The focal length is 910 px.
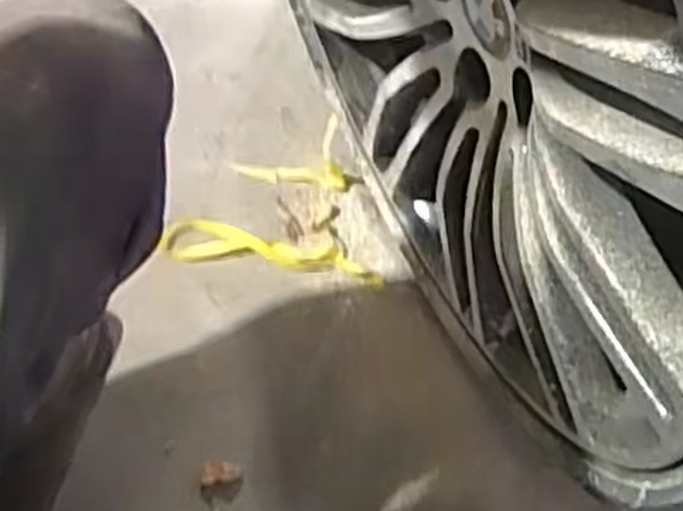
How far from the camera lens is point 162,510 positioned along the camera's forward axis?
0.69 m

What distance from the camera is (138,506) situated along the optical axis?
27.42 inches

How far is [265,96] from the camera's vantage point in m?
0.91

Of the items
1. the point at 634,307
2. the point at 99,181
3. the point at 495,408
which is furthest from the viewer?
the point at 495,408

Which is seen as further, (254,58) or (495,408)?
(254,58)

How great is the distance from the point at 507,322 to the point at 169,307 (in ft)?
1.04

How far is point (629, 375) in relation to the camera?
0.42m

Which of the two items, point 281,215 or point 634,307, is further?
point 281,215

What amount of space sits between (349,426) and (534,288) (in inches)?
10.53

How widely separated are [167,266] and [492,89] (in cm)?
39.4

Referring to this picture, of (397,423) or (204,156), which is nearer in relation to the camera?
(397,423)

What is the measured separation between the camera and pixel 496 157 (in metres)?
0.52

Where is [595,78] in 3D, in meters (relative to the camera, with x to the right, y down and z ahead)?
(0.093, -0.065, 0.323)

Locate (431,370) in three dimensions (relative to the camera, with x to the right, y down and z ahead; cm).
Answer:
(7.3, 9.3, 72.6)

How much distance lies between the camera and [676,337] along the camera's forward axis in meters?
0.37

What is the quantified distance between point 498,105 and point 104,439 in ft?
1.32

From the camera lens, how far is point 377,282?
30.66 inches

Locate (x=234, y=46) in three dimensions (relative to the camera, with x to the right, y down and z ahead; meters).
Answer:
(-0.107, -0.214, 0.952)

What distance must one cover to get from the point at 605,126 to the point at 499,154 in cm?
16.8

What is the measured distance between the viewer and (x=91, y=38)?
0.45m

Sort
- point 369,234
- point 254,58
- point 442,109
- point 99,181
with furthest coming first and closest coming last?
point 254,58, point 369,234, point 442,109, point 99,181

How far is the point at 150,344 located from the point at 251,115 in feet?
0.84

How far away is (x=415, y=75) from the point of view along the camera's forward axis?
582 mm
